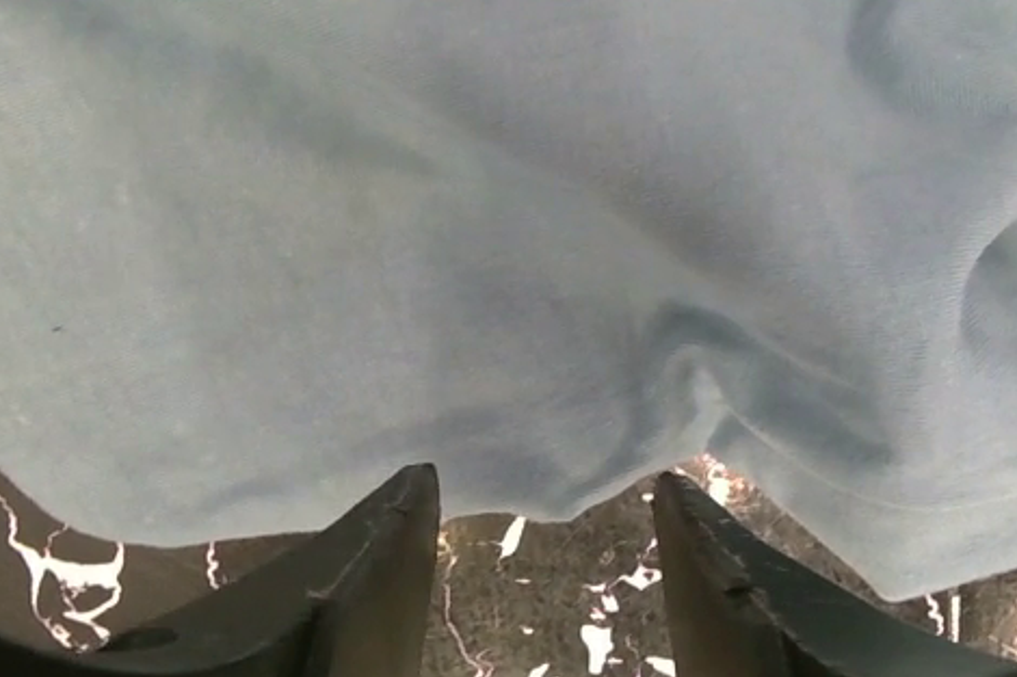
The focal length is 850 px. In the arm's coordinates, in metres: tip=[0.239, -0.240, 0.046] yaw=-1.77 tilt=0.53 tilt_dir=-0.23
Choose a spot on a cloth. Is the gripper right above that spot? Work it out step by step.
Cloth: at (286, 182)
Going straight down, the gripper lands at: (546, 443)
Offset right in the picture ≈ -0.050 m
Offset up in the picture ≈ 0.052 m
Picture right, in the arm's axes = (cos(yaw), sin(yaw)) = (cos(-1.77), sin(-1.77)) = (-0.198, -0.980)
Picture up, in the arm's axes = (-sin(yaw), cos(yaw)) = (0.980, -0.198)
Move = offset right × picture right + offset up × picture up = -0.050 × (-0.198, -0.980) + 0.052 × (0.980, -0.198) = (0.061, 0.039) m
Target = tip + move = (0.239, -0.240) + (0.061, 0.039) = (0.300, -0.201) m
Length of the move = √(0.061² + 0.039²) = 0.072 m
Lined up (within 0.02 m)? 0.072 ≥ 0.02, so no
